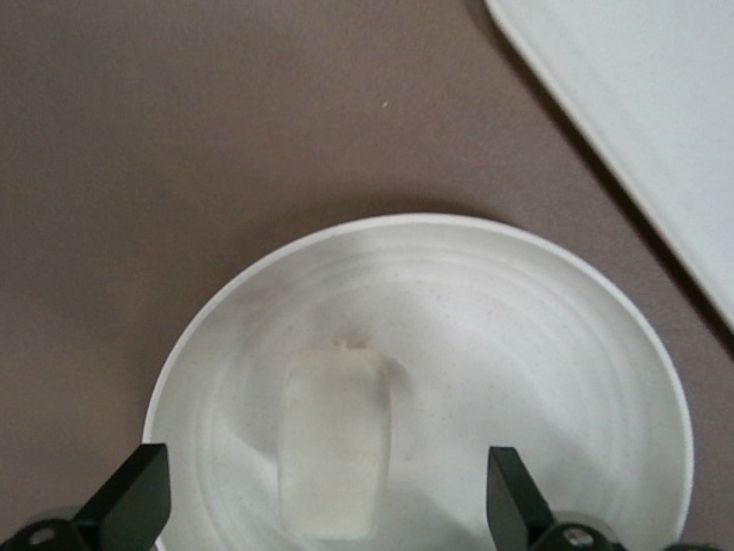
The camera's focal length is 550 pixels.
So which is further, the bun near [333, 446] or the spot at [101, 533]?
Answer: The bun near [333, 446]
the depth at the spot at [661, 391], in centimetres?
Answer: 19.4 centimetres
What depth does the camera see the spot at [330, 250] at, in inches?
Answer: 7.5 inches
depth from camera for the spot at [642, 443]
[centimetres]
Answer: 20.6 centimetres
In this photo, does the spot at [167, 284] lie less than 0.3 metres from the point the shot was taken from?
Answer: Yes
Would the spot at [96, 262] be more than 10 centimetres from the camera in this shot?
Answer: Yes
